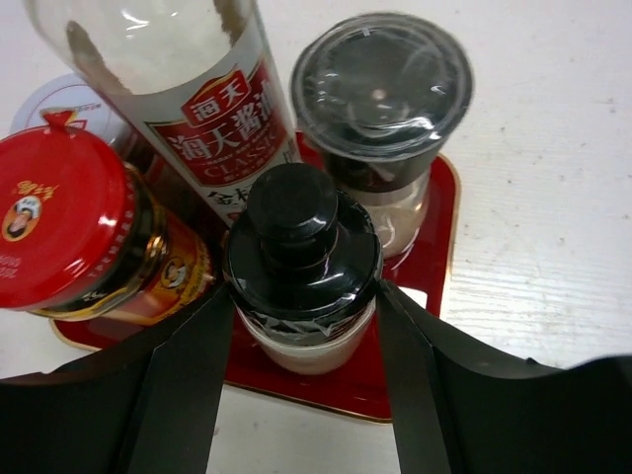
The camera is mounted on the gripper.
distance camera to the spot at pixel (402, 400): 4.0 inches
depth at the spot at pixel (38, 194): 5.0 inches
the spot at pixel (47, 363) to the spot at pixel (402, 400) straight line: 9.9 inches
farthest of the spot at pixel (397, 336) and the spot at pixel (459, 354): the spot at pixel (397, 336)
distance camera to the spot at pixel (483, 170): 10.3 inches
